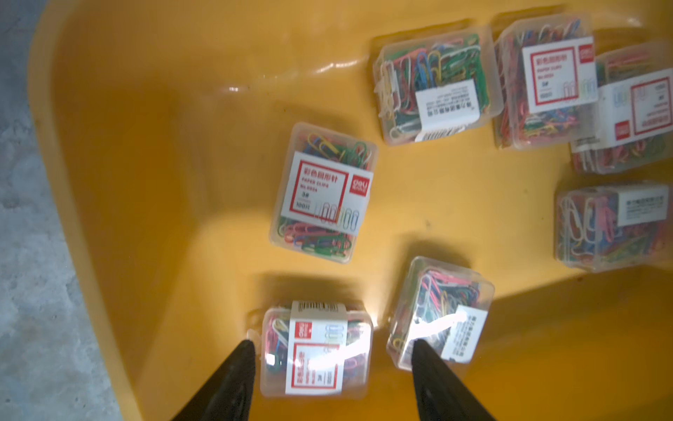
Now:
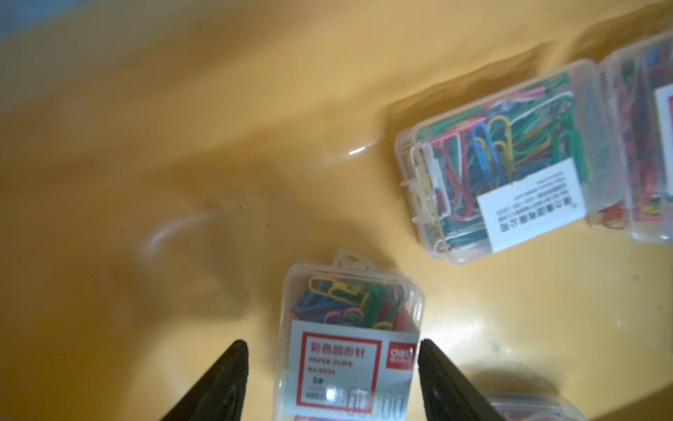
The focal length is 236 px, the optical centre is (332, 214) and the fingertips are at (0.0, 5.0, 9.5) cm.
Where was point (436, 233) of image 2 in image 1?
[391, 124]
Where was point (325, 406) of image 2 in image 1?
[307, 214]
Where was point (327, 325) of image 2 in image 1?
[316, 157]
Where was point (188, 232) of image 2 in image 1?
[231, 101]
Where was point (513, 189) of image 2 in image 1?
[437, 91]
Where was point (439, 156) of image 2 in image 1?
[397, 71]
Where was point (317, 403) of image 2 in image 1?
[303, 211]
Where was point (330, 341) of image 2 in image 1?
[316, 168]
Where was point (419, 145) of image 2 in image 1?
[385, 62]
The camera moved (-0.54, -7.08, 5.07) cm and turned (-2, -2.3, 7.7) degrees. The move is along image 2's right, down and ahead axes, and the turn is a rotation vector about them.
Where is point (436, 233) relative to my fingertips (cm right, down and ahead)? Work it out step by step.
In image 1: (391, 124)
Lens distortion: small, but non-square pixels can throw off triangulation
Estimated depth ~ 9.0 cm
Right of the camera = (x - centre x) * depth / focal length = (436 - 332) * 9.0 / 236 = 4.0 cm
Down from the camera = (y - centre y) * depth / focal length = (233 - 214) * 9.0 / 236 = 0.7 cm
From the fingertips = (right, down, depth) - fingertips = (4.0, 0.7, 9.0) - (0.0, 5.0, 9.5) = (4.0, -4.3, -0.5) cm
Is that point where the fingertips would close? no
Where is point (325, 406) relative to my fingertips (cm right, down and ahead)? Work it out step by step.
In image 1: (307, 214)
Lens distortion: small
Corrected for the turn = (307, 214) rotated by (2, 2.3, -7.7) degrees = (316, 209)
Parallax in y = 209 - 406 = -197 px
Pixels from centre = 209 - 214 = -5 px
Depth = (focal length * move down - pixels from centre * move ahead) / parallax = (236 * (-7.08) - (-5) * 5.07) / (-197) = (-1670.88 - (-25.35)) / (-197) = -1645.53 / (-197) = 8.4 cm
Right of the camera ~ -0.2 cm
Down from the camera ~ 6.4 cm
From the fingertips = (right, down, depth) - fingertips = (-0.2, 6.4, 8.4) - (0.0, 5.0, 9.5) = (-0.2, 1.4, -1.1) cm
Is that point where the fingertips would close? yes
